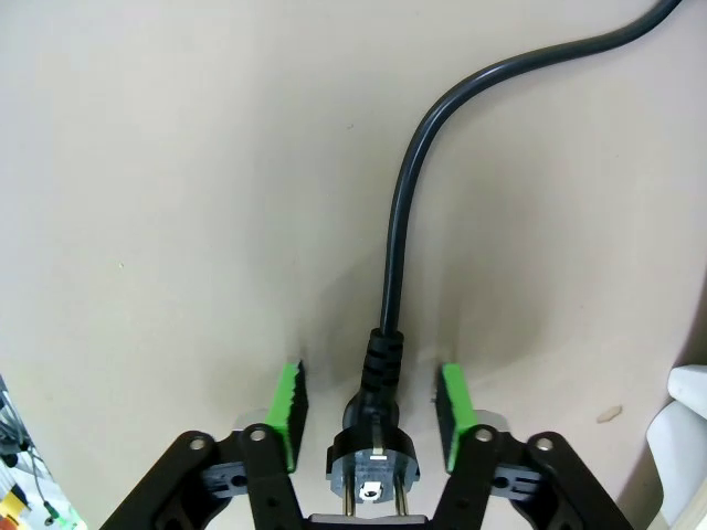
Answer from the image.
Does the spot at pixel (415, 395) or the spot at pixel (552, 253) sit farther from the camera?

the spot at pixel (415, 395)

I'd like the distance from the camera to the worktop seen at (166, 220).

5.5 inches

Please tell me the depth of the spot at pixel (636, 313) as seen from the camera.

5.8 inches

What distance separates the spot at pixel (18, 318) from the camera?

6.3 inches

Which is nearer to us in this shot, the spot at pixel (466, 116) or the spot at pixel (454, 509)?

the spot at pixel (454, 509)

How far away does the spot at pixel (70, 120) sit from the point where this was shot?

5.0 inches

